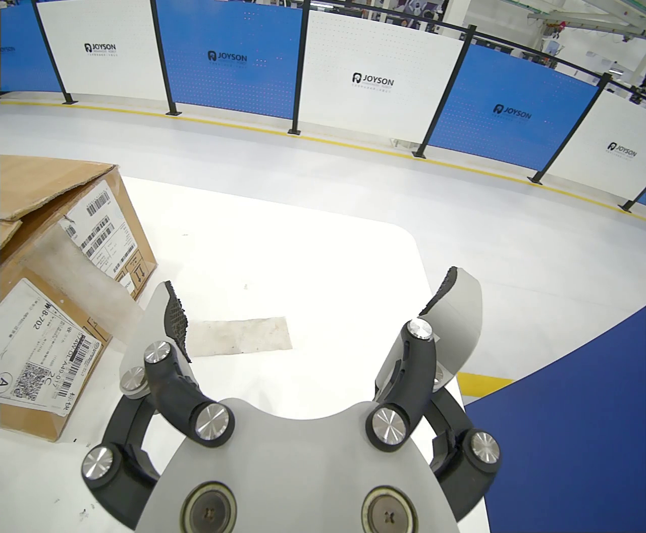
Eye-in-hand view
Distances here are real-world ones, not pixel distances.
Now find how far the spot at pixel (163, 125) is from the spot at pixel (335, 118). 1.75 meters
In this image, is the spot at pixel (335, 118) over 4 meters away from the camera? no
How far is the spot at pixel (163, 125) from me, looking through this camera? 2.43 meters
